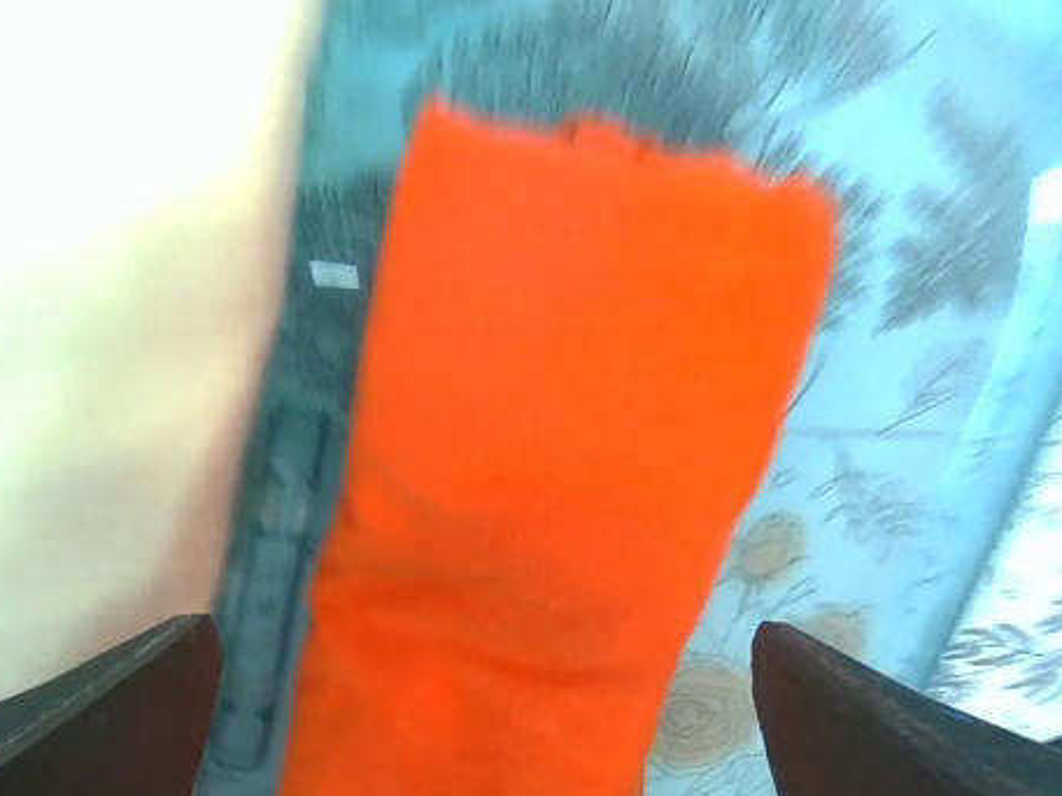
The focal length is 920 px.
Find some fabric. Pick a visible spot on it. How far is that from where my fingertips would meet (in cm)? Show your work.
Where the fingertips would meet: pixel (481, 640), depth ≈ 14.9 cm
Fabric: pixel (592, 310), depth ≈ 15.9 cm
Ahead = object depth - fingertip depth = 15.9 - 14.9 = 1.0 cm
Right of the fingertips ≈ 1.9 cm
Down from the fingertips ≈ -5.6 cm
Straight-line distance = √(ahead² + right² + down²) = √(1.0² + 1.9² + (-5.6)²) = 6.0 cm
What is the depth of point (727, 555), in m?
0.249
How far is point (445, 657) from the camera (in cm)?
19.1
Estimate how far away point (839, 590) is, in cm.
25.6
